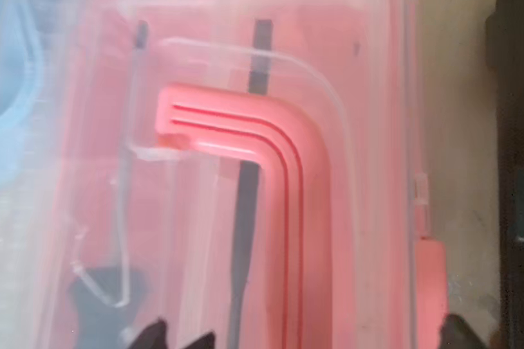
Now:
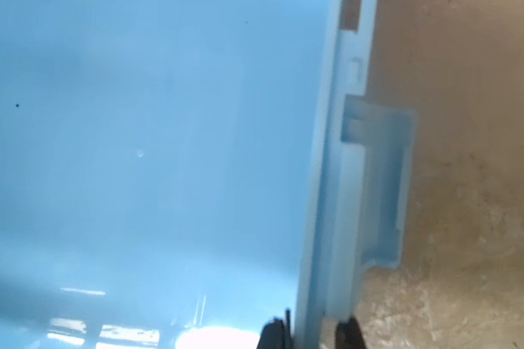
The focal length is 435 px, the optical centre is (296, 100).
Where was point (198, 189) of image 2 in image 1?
out of view
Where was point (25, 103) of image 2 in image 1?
out of view
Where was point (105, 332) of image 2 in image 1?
out of view
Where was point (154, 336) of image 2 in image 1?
out of view
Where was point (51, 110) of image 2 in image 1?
out of view
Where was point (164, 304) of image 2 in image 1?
out of view
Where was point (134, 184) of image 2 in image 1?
out of view
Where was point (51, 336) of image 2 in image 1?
out of view
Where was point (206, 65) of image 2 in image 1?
out of view
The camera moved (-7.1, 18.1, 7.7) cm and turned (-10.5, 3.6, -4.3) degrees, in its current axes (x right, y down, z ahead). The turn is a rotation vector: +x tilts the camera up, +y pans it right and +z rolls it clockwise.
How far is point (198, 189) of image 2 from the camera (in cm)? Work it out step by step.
Same point in image 1: out of view, so can't triangulate
Depth by eye ≈ 15.9 cm
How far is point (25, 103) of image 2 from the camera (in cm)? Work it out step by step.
Same point in image 1: out of view, so can't triangulate
Depth by eye ≈ 16.3 cm
